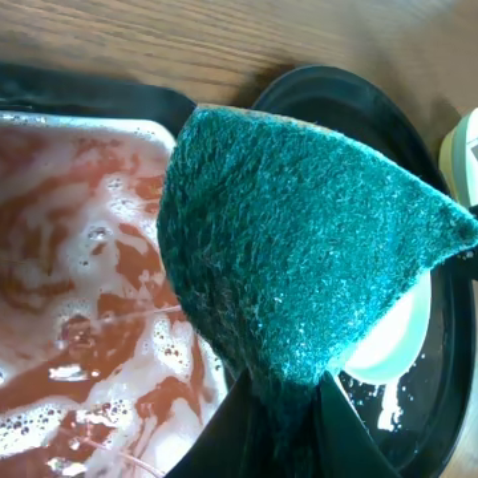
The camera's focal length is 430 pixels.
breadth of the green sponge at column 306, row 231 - 5.9 cm
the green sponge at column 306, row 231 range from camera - 8.8 cm
